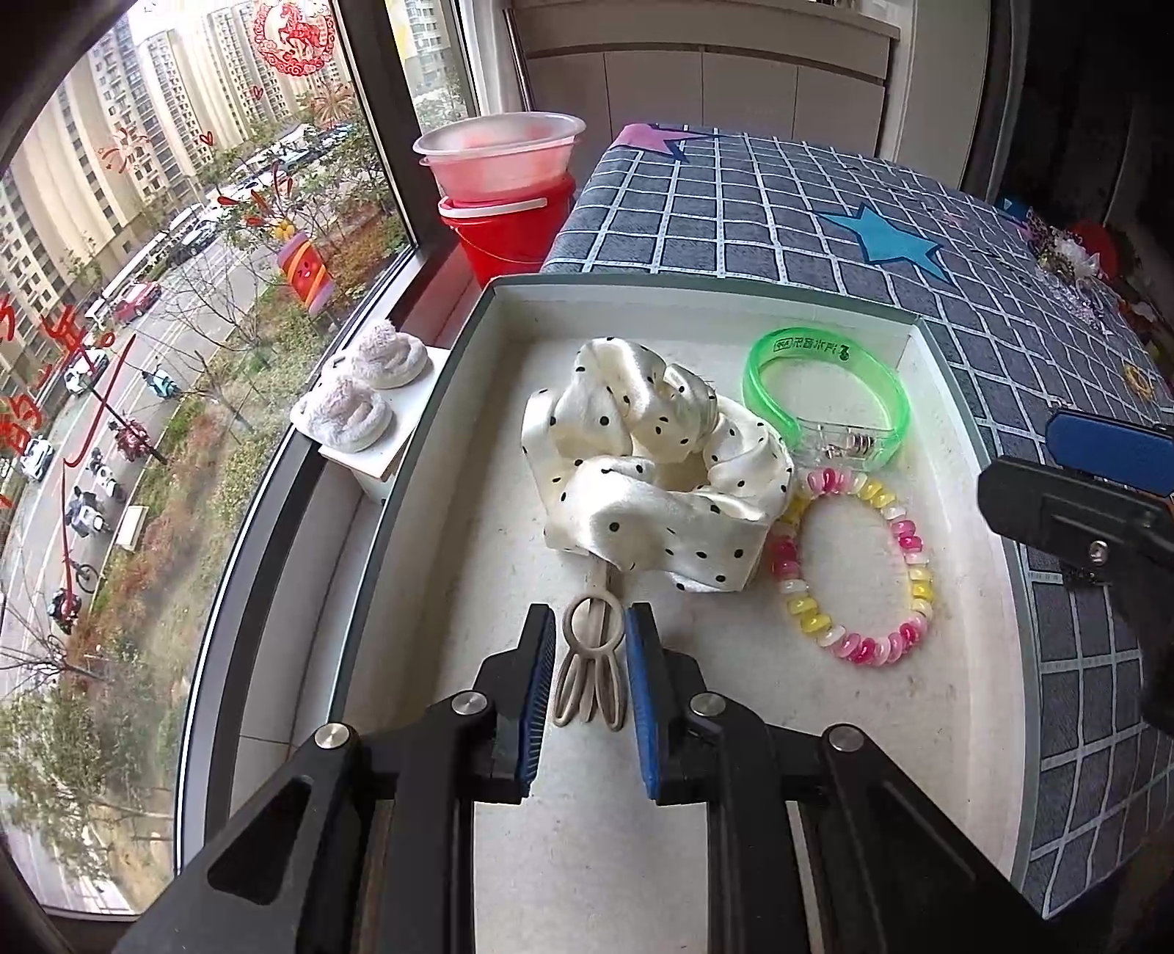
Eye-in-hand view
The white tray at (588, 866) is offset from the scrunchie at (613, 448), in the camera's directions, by 7 mm left, 122 mm down and 18 mm back.
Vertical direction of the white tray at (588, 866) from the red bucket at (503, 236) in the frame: down
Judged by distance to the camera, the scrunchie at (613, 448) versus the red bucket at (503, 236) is closer.
